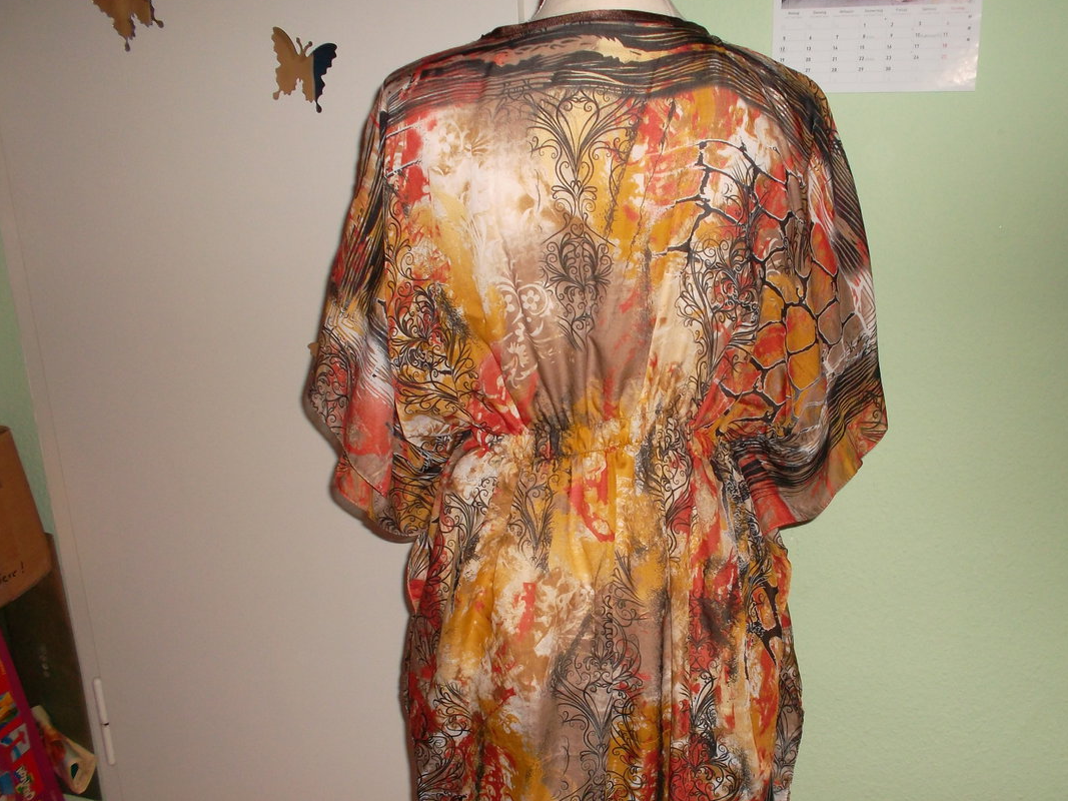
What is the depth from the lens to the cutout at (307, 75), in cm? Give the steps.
Edge pixels: (334, 43), (316, 111)
Real span parallel to the image plane ≈ 9.7 cm
Span in pixels = √((334 - 316)² + (111 - 43)²) = 70 px
Focal length ≈ 1080 px
Distance from the camera = focal length × real span / span in pixels = 1080 × 9.7 / 70 = 149.7 cm
